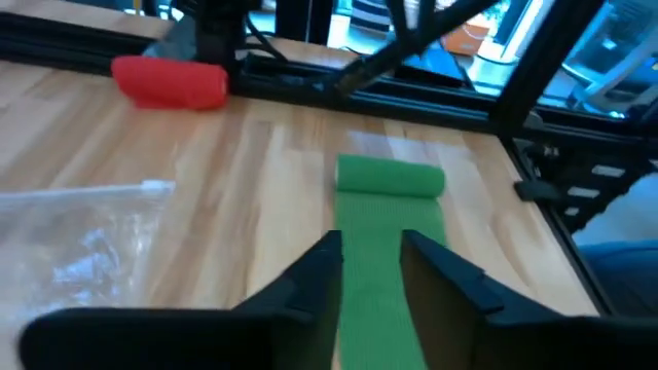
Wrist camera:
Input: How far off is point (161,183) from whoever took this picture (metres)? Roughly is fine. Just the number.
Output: 0.29
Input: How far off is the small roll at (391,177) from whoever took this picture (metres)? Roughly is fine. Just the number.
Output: 0.32
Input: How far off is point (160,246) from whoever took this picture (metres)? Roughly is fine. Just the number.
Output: 0.25
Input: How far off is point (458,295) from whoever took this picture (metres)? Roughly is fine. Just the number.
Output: 0.06
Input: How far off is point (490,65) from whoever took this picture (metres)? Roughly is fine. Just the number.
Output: 2.70
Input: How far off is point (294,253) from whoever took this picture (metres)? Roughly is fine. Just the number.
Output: 0.26
